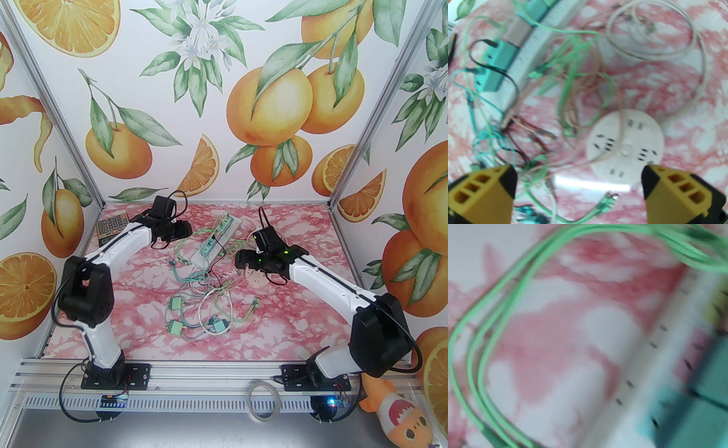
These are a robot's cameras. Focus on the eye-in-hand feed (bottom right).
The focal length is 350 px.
Tell me the distance from the viewpoint to the spot at x=598, y=435.
A: 10 cm
B: 22 cm
B: 22 cm
Tell me the distance from the viewpoint to the spot at x=649, y=292.
A: 114 cm
B: 24 cm
C: 40 cm
D: 68 cm
B: 24 cm
Tell me the distance from the viewpoint to the strip near x=633, y=402.
A: 21 cm
B: 13 cm
C: 32 cm
A: 21 cm
Tell me the distance from the viewpoint to the spot at x=566, y=396.
A: 44 cm
B: 23 cm
C: 6 cm
D: 11 cm
B: 23 cm
Tell me the distance from the viewpoint to the spot at x=727, y=229.
A: 23 cm
B: 13 cm
C: 40 cm
A: 23 cm
Tell me the distance from the viewpoint to the spot at x=675, y=431.
A: 9 cm
B: 44 cm
C: 4 cm
D: 20 cm
D: 20 cm
